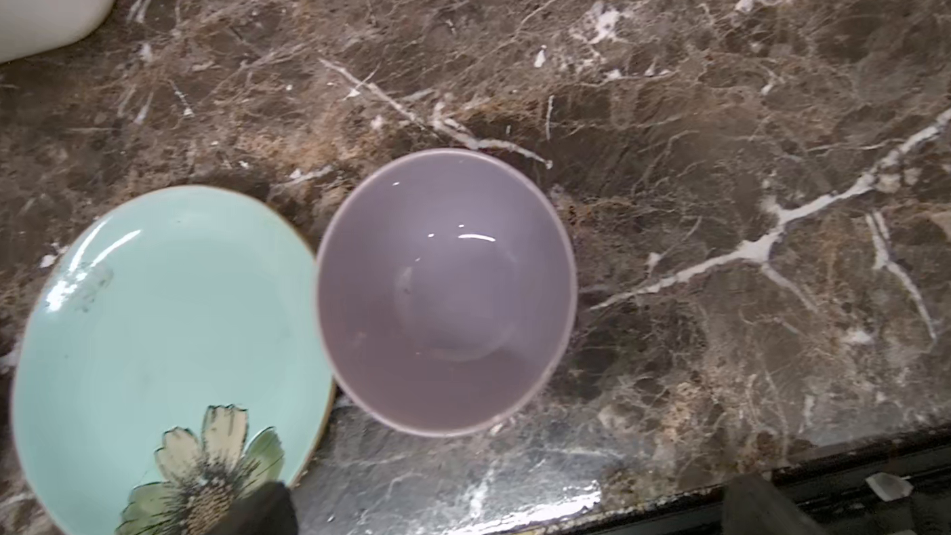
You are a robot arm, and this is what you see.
> Along the direction of approach, how far does the teal flowered plate seen at [172, 393] lie ahead of the tips in inches?
5.9
> Along the direction of approach, how far does the lavender bowl seen at [448, 269] lie ahead of the tips in inches?
5.9
> Does the teal flowered plate seen at [172, 393] appear on the left or right relative to the tool tip?
left
> Which direction, left or right, aligns the end effector with the lavender bowl seen at [448, 269]?
left
